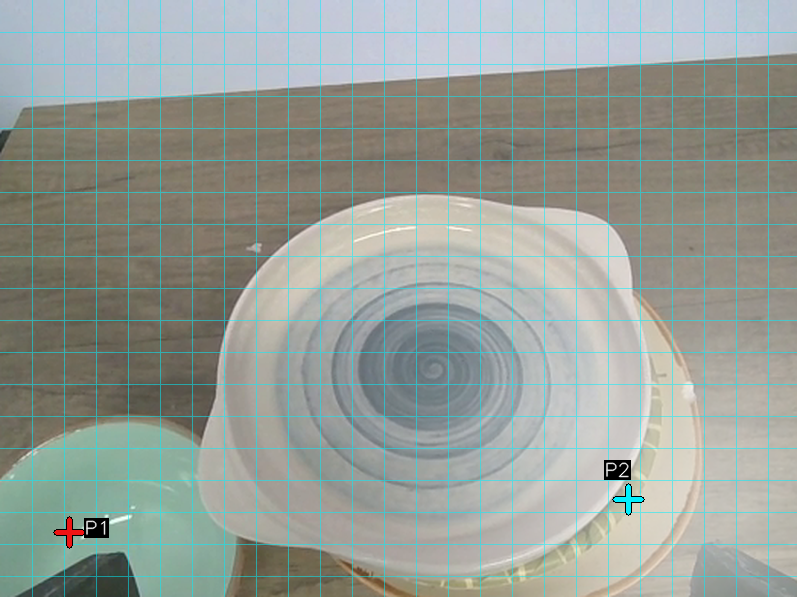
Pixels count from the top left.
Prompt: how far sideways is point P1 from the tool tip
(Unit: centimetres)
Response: Left 15.2 centimeters

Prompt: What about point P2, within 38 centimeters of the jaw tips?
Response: Yes

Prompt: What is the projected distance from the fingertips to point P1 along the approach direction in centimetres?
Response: 13.5 centimeters

